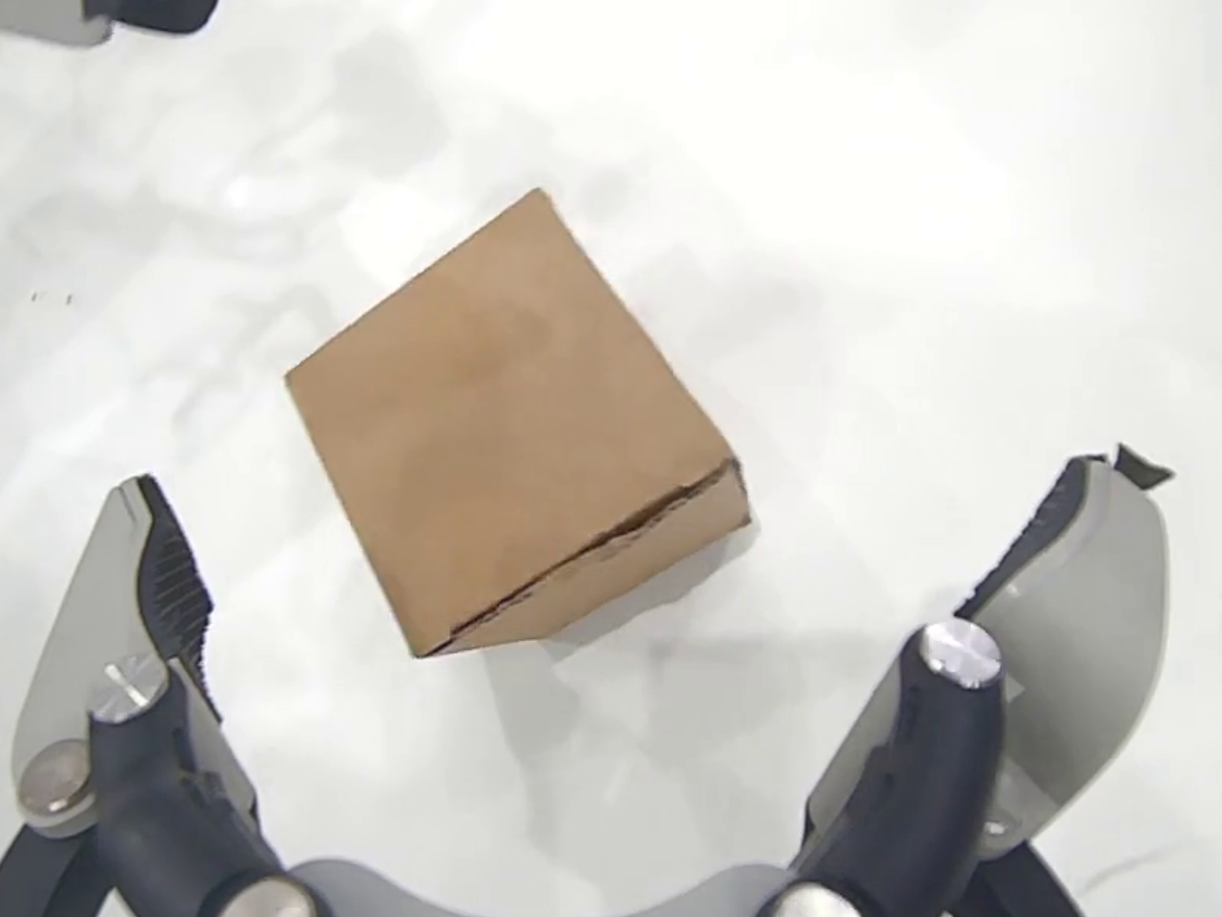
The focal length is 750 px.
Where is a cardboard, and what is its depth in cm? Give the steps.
Location: (518, 458)
Opposite edges: (351, 524), (656, 348)
Size in the image = √((656 - 351)² + (524 - 348)²) = 352 px
Actual size ≈ 8.4 cm
Distance = focal length × actual size / size in the image = 750 × 8.4 / 352 = 17.9 cm
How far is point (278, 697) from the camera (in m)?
0.263
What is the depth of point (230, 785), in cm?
7.7
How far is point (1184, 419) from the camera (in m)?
0.200
